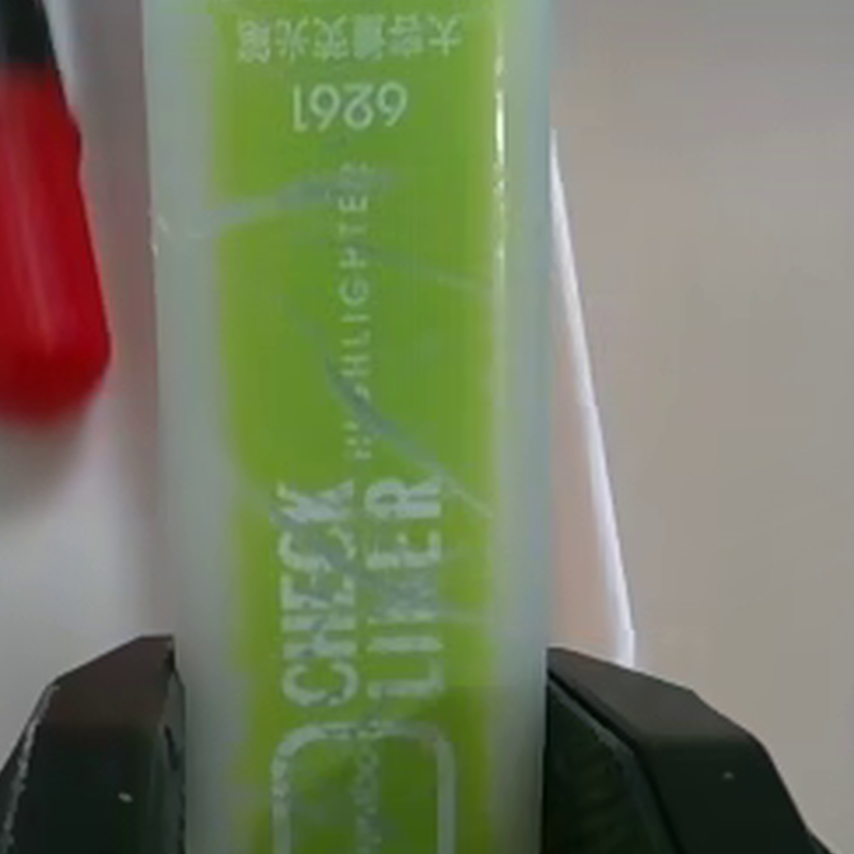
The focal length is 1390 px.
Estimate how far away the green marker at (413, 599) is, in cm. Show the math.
Actual span ≈ 2.3 cm
Edges: (182, 605), (542, 596)
Span in pixels = sqrt((542 - 182)^2 + (605 - 596)^2) = 360 px
Depth = focal length * actual span / span in pixels = 1390 * 2.3 / 360 = 8.9 cm
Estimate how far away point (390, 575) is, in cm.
8.8
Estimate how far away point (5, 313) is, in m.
0.134
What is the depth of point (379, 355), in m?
0.087
